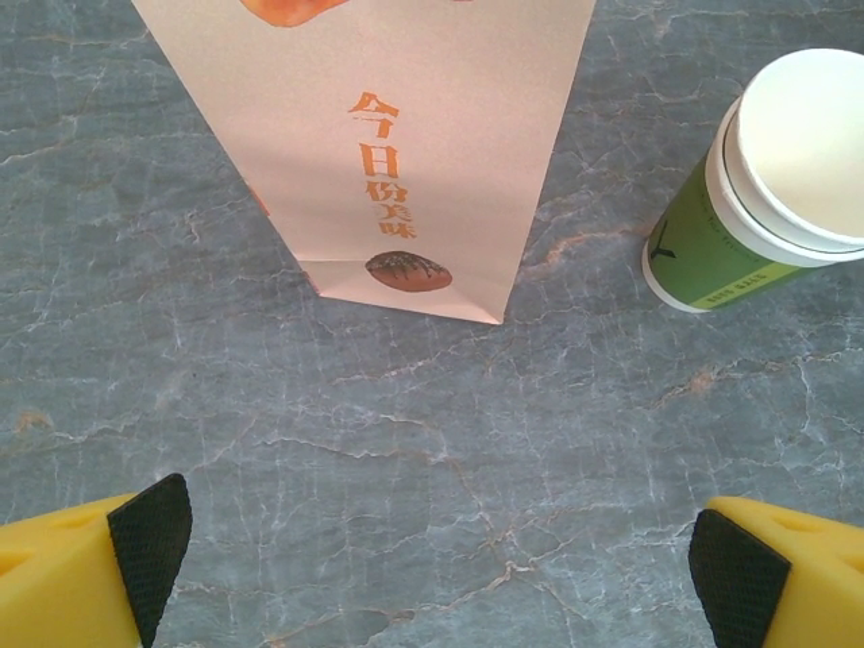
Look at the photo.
To aim the arm at the paper bag near (x=393, y=150), jog it one centimetre to the left and five centimetres up.
